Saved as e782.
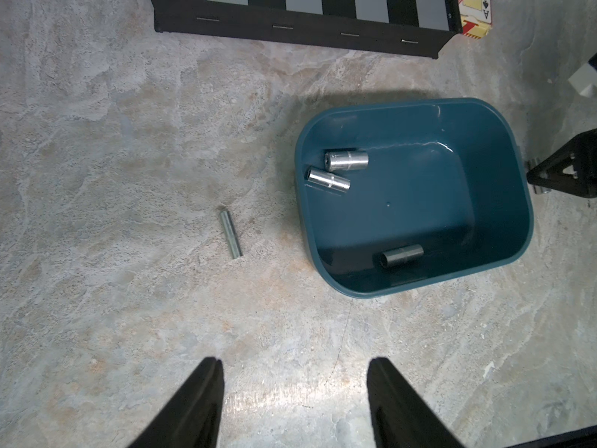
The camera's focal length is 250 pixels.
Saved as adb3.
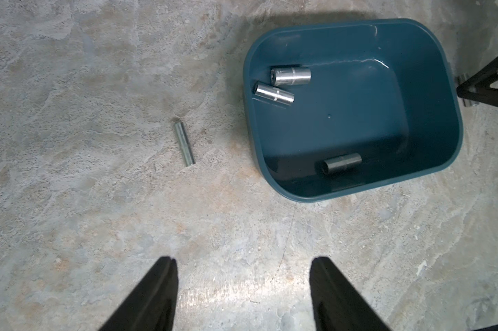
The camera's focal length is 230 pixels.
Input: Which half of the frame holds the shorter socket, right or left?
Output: right
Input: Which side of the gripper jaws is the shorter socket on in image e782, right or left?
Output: right
